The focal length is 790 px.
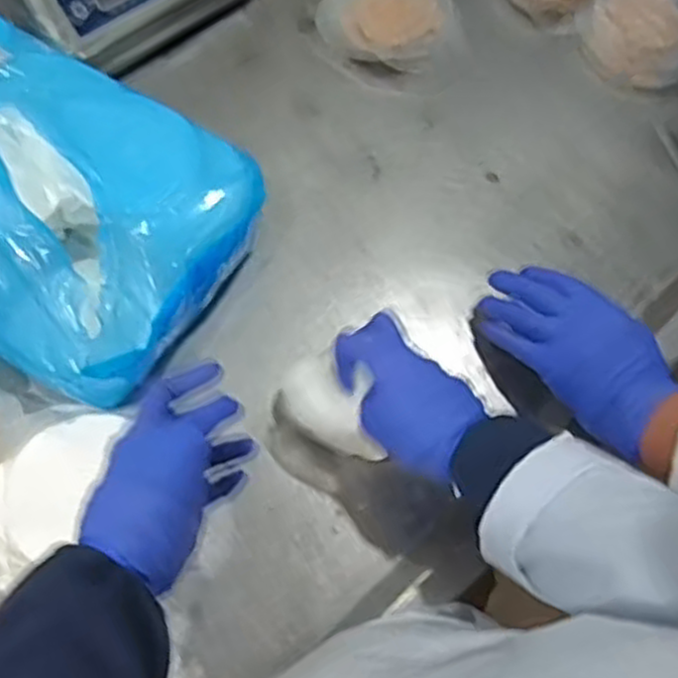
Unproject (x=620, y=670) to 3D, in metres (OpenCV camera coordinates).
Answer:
(0.076, 0.089, 0.213)

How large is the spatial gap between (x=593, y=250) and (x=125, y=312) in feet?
1.415

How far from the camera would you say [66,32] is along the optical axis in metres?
0.738

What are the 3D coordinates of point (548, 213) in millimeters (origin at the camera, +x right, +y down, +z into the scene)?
(198, -118, 772)

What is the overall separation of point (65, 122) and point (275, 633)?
1.421 ft

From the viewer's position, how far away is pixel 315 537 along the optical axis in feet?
1.970

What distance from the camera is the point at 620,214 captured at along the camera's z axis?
2.546 feet

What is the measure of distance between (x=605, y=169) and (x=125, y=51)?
0.480m

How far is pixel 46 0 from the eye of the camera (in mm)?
729

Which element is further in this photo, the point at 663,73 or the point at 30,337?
the point at 663,73

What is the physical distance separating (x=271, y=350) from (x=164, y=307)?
4.52 inches

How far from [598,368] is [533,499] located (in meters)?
0.172

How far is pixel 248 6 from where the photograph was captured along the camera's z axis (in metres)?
0.828

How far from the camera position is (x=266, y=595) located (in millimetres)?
578

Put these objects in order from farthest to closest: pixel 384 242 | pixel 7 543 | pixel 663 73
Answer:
pixel 663 73 → pixel 384 242 → pixel 7 543

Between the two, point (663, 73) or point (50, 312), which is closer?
point (50, 312)

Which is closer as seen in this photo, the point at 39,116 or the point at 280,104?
the point at 39,116

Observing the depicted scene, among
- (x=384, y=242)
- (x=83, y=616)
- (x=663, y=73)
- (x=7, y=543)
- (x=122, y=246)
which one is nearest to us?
(x=83, y=616)

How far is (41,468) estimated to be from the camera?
1.915 ft

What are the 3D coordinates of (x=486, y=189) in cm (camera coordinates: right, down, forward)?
(14.0, -14.2, 78.1)

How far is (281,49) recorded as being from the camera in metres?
0.816

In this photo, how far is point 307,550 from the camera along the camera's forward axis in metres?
0.595

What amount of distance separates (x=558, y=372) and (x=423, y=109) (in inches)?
12.33
